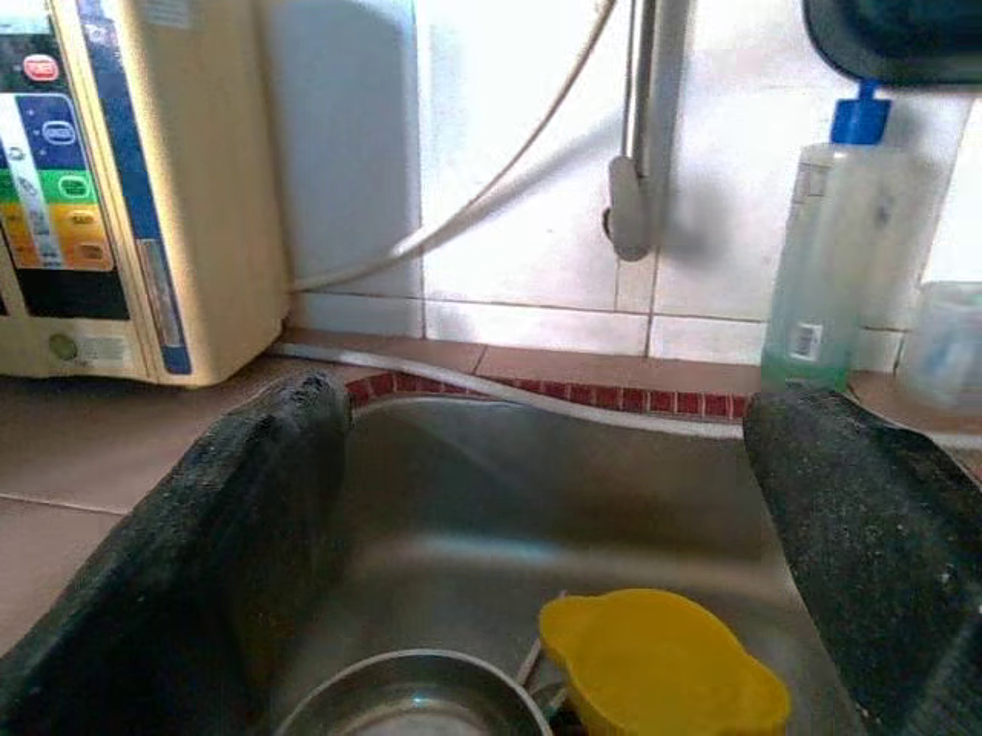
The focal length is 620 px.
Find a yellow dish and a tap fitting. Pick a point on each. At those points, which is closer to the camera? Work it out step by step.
Yellow dish: at (660, 669), depth ≈ 35.0 cm
Tap fitting: at (628, 192), depth ≈ 39.0 cm
Depths: 35.0 < 39.0
Closer: yellow dish
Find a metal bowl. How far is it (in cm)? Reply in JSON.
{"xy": [405, 709], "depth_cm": 36.0}
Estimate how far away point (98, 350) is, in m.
0.392
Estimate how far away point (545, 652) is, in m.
0.405
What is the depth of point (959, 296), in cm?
40.7
